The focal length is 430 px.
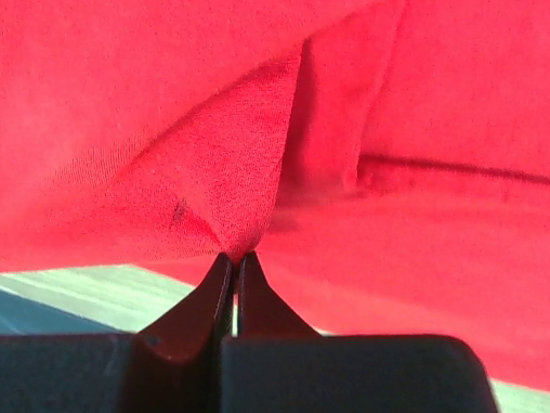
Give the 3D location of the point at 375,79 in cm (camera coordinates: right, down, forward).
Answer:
(2.8, -3.6, 12.1)

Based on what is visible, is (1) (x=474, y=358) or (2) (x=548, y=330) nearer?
(1) (x=474, y=358)

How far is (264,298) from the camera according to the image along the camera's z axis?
0.10 m

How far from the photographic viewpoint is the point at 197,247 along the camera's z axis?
6.11 inches

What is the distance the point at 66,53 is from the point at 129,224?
0.205ft

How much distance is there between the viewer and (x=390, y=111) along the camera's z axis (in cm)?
12.7

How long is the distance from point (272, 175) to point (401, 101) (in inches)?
1.72

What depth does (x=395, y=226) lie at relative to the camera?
0.16m

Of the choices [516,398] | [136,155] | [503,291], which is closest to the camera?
[136,155]

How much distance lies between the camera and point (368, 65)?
119 mm

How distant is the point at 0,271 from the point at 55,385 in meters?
0.19

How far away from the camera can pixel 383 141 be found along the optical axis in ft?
0.44

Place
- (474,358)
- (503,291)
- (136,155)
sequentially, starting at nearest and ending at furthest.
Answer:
1. (474,358)
2. (136,155)
3. (503,291)

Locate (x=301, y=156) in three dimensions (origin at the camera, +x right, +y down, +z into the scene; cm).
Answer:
(0.9, -1.6, 14.0)

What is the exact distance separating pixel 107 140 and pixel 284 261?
8.8cm

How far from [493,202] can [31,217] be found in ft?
0.56

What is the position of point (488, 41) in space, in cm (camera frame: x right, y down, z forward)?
(5.4, -4.2, 10.9)

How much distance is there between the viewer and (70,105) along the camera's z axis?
0.458ft

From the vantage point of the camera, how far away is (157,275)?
231 millimetres

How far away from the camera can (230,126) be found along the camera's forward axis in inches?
5.16

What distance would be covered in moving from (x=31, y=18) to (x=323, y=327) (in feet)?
0.59

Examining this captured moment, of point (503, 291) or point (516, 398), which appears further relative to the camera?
point (516, 398)

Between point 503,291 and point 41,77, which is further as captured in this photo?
point 503,291
